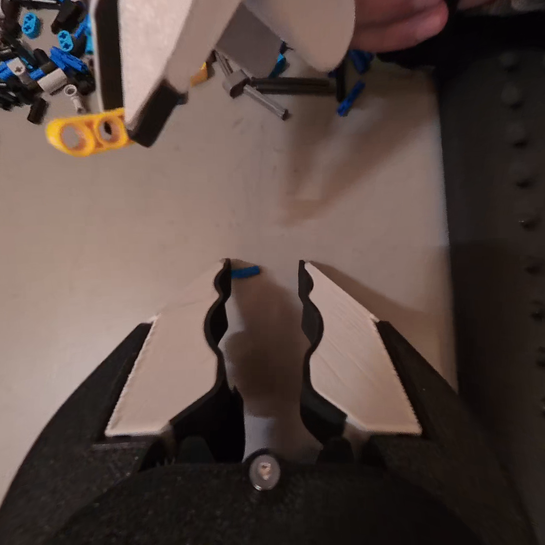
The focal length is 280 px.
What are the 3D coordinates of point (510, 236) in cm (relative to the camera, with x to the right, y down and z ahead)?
(11.5, -1.7, 14.0)

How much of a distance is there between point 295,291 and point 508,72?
16.3 centimetres

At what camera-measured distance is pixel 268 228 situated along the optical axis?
6.38 inches

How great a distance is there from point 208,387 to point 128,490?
0.026 metres

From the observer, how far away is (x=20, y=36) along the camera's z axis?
189mm

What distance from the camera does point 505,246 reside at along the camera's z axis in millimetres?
139

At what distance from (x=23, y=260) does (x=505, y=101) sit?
0.276 meters

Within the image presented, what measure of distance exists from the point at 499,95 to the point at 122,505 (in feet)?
0.740

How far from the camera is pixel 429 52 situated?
16.6 cm

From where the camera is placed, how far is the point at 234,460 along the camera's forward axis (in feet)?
0.444

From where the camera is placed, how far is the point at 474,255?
14.4cm

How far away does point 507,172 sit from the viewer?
0.483ft

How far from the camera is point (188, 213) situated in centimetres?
16.4

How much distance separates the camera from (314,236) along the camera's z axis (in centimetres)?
16.1

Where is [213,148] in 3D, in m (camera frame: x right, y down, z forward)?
(-0.036, -0.073, 0.173)

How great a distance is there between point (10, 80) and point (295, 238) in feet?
0.644

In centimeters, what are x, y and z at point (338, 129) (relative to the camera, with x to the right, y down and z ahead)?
(3.9, -8.4, 17.5)

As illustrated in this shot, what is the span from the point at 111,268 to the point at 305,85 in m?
0.156
